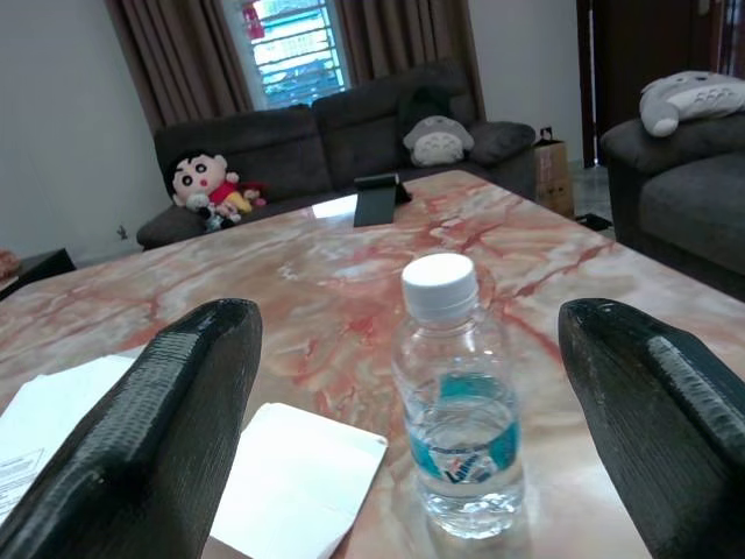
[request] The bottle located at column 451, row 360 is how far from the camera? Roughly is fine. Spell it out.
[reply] Nineteen centimetres.
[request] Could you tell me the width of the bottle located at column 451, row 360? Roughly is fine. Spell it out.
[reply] Five centimetres.
